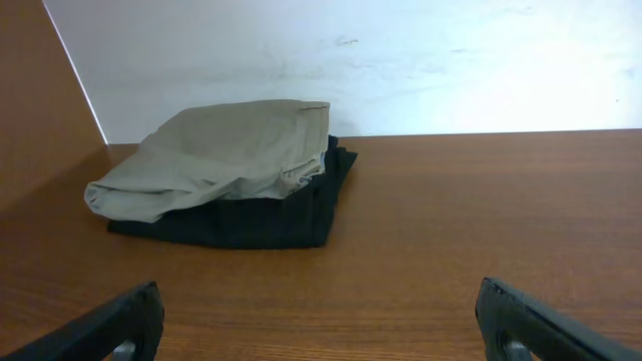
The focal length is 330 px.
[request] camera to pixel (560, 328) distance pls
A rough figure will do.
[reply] 0.06 meters.
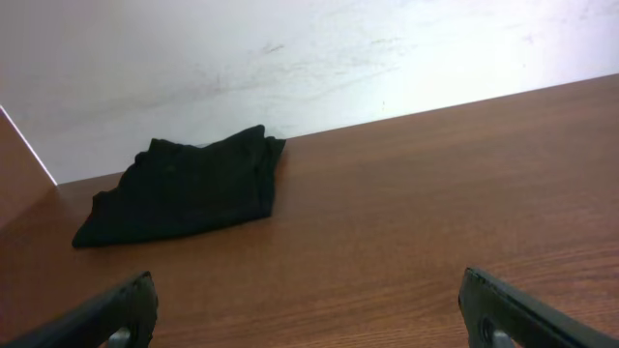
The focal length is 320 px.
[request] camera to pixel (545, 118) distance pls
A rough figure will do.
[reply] 0.51 meters.
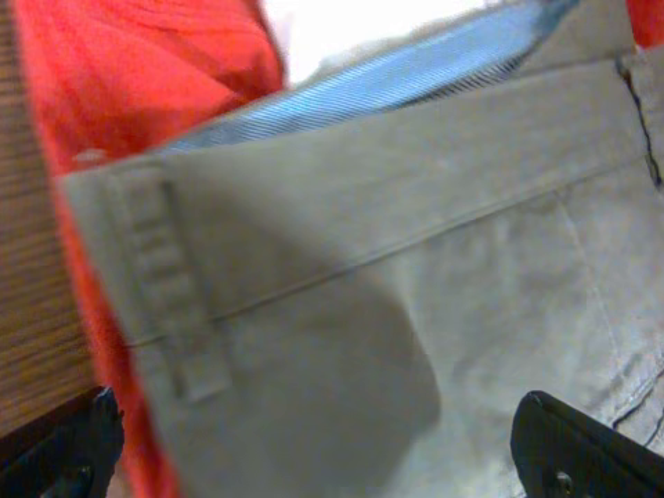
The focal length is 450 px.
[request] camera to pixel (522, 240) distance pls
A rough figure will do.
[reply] 0.14 meters.
